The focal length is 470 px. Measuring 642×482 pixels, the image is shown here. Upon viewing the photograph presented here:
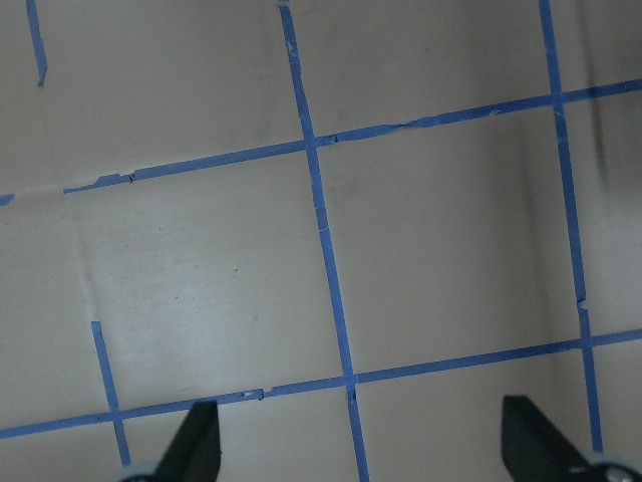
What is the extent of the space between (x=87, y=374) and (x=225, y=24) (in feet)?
1.240

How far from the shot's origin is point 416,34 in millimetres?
440

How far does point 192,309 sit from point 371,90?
280 mm

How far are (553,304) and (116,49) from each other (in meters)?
0.494

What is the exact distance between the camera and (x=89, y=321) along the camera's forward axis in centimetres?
47.8

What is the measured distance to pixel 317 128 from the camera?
1.482ft

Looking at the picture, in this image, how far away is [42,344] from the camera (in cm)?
48.2

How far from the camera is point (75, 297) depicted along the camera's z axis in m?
0.476

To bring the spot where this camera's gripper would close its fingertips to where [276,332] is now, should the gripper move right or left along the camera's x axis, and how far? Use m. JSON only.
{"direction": "left", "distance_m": 0.059}

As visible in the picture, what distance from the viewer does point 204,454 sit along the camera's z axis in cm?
12.9

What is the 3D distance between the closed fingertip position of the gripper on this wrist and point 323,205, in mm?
313

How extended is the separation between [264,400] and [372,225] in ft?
0.692

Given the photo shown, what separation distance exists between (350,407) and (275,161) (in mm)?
260

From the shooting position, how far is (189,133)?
1.496 feet

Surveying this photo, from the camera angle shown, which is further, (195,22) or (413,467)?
(413,467)

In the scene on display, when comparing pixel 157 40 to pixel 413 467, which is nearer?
pixel 157 40

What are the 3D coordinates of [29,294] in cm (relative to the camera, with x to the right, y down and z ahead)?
(-30.1, 5.5, 47.7)

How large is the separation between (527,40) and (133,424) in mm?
546

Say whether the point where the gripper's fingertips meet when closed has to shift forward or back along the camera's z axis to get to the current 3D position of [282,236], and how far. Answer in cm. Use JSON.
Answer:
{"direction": "forward", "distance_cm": 30.3}

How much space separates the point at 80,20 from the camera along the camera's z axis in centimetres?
44.9

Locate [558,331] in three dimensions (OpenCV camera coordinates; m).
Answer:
(0.234, 0.090, 0.464)

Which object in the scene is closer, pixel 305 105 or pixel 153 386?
pixel 305 105

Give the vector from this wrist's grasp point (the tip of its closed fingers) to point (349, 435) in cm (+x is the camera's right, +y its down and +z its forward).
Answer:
(1.6, 14.3, 32.2)

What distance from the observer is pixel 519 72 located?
1.445 feet

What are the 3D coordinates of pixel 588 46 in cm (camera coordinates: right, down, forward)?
(24.9, -18.3, 43.6)
